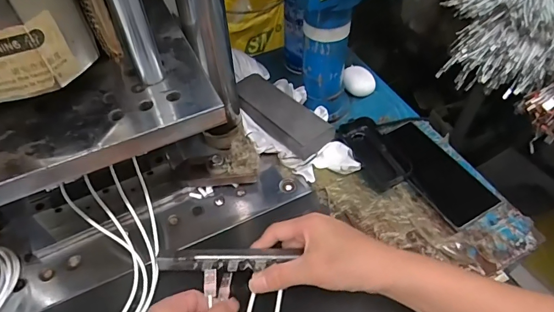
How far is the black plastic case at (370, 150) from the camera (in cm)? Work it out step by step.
Edges: (353, 120), (396, 184)
Actual span: about 10.4 cm
Span in pixels = sqrt((396 - 353)^2 + (184 - 120)^2) = 77 px
Focal length: about 390 px
Distance from the camera = focal length * actual span / span in pixels = 390 * 10.4 / 77 = 52.7 cm
